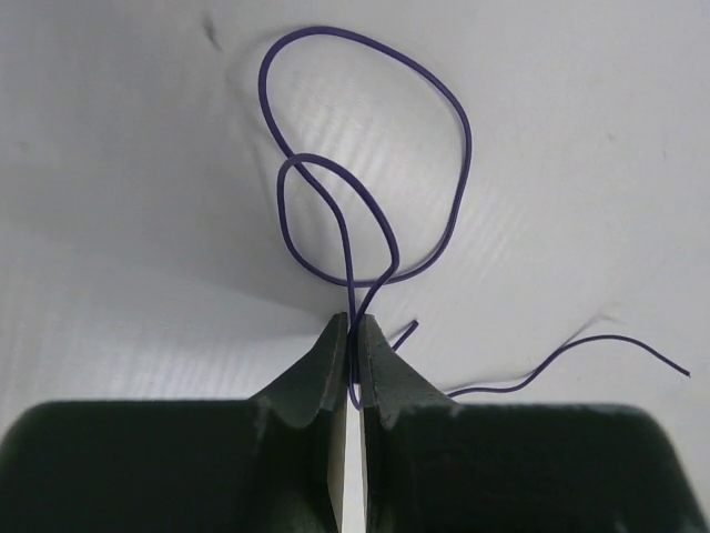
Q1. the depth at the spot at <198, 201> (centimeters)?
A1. Estimated at 11.9 cm.

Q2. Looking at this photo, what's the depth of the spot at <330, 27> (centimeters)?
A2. It's roughly 10.9 cm from the lens.

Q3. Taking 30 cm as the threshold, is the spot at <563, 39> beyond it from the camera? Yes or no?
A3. no

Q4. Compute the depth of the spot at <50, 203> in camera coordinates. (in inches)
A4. 4.2 in from the camera.

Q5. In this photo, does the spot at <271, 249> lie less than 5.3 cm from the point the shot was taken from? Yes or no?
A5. no

